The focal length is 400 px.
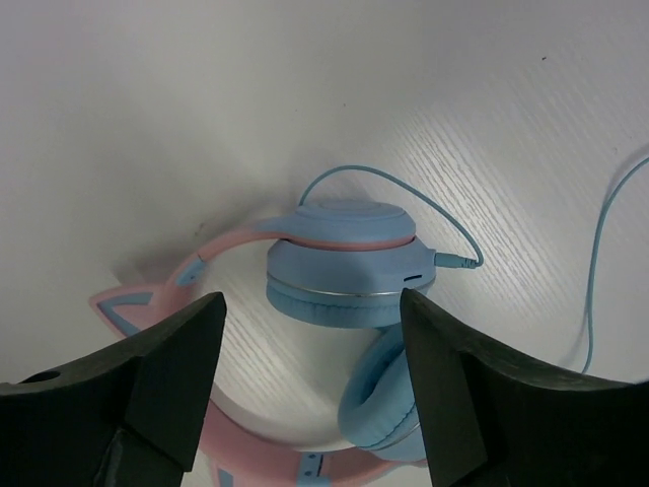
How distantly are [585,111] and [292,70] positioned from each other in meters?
0.18

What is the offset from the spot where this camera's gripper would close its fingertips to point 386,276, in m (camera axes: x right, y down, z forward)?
(0.032, -0.006, 0.029)

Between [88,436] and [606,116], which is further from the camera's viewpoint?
[606,116]

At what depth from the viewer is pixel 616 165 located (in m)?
0.24

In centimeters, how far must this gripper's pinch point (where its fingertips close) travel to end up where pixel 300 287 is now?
3.6

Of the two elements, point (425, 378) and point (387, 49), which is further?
point (387, 49)

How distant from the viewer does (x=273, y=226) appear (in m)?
0.20

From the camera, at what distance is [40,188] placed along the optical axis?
247 millimetres

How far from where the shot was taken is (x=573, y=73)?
0.23m

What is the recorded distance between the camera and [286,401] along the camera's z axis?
269mm

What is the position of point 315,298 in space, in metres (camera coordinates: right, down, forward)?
(-0.005, 0.024, 0.181)

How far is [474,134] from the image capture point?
0.788 ft

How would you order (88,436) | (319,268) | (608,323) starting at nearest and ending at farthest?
(88,436) → (319,268) → (608,323)

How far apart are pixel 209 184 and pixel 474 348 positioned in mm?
199

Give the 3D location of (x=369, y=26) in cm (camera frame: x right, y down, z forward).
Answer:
(2.5, -12.7, 23.1)

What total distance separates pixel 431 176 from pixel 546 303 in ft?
0.37

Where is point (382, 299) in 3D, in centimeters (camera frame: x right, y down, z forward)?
(2.5, 2.4, 17.9)

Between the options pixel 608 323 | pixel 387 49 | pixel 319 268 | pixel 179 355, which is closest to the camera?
pixel 179 355

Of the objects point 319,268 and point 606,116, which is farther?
point 606,116

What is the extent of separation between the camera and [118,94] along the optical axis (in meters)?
0.24

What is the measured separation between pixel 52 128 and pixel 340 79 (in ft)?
0.58

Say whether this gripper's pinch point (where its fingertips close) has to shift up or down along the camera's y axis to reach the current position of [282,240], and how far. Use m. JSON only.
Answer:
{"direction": "up", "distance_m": 0.022}

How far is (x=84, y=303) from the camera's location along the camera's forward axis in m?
0.26

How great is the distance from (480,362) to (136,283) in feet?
0.77

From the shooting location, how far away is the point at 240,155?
9.57 inches

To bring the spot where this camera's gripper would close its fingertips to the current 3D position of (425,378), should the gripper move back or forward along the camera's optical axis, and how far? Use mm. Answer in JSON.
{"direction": "back", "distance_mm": 34}

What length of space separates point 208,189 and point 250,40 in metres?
0.09
